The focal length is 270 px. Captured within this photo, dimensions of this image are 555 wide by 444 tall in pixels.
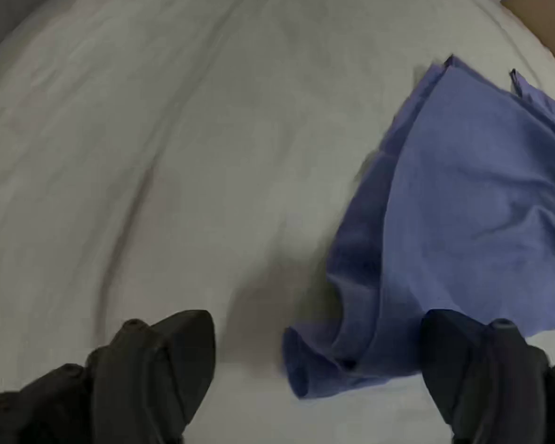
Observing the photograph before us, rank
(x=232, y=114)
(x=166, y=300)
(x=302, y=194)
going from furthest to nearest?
(x=232, y=114), (x=302, y=194), (x=166, y=300)

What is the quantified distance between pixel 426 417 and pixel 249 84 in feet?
0.815

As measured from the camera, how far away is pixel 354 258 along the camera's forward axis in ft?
0.447

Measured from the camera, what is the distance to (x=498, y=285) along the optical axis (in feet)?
0.464

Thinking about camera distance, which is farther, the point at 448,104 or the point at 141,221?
the point at 448,104

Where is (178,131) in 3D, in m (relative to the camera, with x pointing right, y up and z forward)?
(-0.066, 0.057, 0.163)

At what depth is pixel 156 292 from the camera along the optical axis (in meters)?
0.125

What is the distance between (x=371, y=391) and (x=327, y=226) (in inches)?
3.63

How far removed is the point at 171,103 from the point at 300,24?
0.166 m

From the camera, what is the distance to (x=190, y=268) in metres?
0.131

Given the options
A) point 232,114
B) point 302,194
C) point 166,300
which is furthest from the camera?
point 232,114

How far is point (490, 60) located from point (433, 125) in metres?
0.254

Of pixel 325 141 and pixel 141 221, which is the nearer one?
pixel 141 221

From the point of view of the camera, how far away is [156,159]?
154mm

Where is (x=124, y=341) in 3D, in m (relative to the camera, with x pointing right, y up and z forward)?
(-0.048, -0.037, 0.070)

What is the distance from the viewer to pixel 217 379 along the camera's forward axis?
113 millimetres

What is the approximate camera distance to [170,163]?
0.153 metres

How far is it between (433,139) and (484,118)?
84mm

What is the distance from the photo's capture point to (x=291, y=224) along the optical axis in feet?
0.470

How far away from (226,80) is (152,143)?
0.076m

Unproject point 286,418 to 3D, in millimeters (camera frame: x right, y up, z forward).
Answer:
(1, -94, 106)

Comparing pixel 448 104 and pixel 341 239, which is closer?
pixel 341 239

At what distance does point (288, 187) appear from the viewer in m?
0.151
